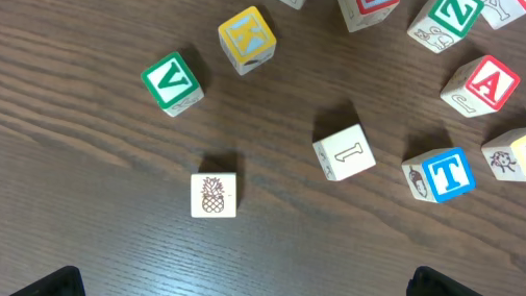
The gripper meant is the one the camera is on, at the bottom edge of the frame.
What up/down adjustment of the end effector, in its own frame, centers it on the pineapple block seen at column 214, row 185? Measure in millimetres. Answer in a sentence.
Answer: Go 38 mm down.
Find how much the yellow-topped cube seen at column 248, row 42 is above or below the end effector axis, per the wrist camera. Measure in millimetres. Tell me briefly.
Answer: 48 mm up in the wrist view.
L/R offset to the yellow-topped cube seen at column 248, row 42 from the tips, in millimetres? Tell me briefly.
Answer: Probably 4 mm to the right.
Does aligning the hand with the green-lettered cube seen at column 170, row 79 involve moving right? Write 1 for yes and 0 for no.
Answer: 0
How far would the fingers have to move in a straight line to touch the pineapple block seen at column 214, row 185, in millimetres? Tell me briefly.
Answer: Close to 136 mm.
